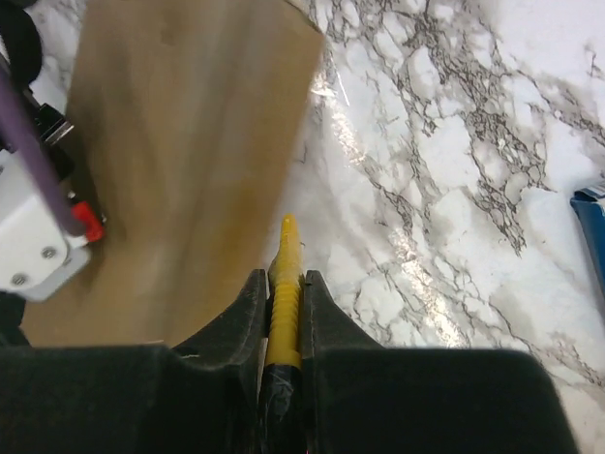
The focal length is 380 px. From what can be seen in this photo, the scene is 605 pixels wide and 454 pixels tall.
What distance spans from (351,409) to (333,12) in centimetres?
32.9

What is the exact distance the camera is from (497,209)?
30.7 centimetres

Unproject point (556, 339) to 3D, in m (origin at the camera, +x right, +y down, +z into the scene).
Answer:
(0.213, 0.094, 0.313)

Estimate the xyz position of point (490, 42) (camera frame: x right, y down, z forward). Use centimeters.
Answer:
(14.7, -14.4, 29.3)

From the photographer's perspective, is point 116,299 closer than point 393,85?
Yes

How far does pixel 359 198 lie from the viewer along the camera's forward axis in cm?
31.7

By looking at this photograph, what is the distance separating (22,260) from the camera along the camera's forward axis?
0.579ft

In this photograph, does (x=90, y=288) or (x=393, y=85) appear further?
(x=393, y=85)

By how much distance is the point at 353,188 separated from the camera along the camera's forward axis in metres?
0.317

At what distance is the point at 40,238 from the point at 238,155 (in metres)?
0.102

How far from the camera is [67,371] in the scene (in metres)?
0.036

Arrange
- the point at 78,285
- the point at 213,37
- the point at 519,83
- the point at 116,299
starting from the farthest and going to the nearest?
1. the point at 519,83
2. the point at 78,285
3. the point at 116,299
4. the point at 213,37

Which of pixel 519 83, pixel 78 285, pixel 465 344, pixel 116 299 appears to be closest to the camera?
pixel 116 299

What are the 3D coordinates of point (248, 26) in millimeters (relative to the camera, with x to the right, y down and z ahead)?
(-25, -93, 176)

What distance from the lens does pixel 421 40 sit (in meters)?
0.298

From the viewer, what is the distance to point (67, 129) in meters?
0.203

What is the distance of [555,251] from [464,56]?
17.3 centimetres

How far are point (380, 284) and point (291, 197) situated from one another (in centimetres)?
10.5

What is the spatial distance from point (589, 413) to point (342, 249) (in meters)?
0.253

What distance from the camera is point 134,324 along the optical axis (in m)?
0.206

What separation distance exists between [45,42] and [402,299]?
38.1 cm

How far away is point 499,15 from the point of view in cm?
29.0

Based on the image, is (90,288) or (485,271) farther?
(485,271)
